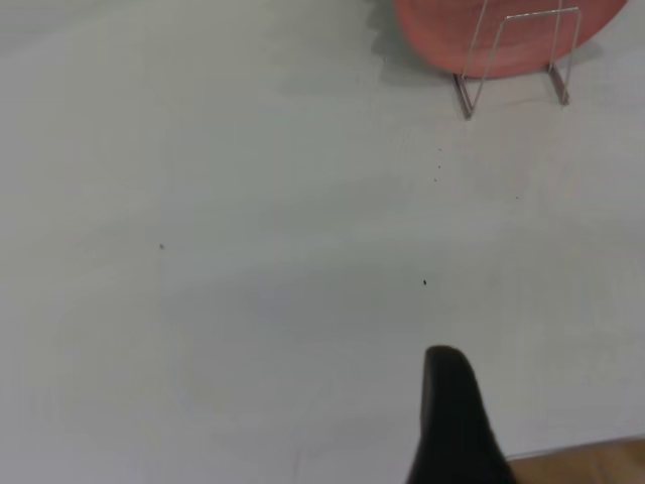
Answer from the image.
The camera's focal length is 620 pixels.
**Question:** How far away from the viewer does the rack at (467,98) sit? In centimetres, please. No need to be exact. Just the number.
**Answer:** 51

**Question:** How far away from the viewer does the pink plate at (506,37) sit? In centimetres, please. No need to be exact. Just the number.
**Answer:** 49

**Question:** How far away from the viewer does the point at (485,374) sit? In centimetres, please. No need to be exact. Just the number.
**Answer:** 40

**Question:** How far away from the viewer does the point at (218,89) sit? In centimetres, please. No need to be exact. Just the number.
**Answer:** 55

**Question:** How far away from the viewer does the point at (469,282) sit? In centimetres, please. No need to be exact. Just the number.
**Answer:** 43

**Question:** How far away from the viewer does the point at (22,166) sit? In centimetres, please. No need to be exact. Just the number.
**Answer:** 52

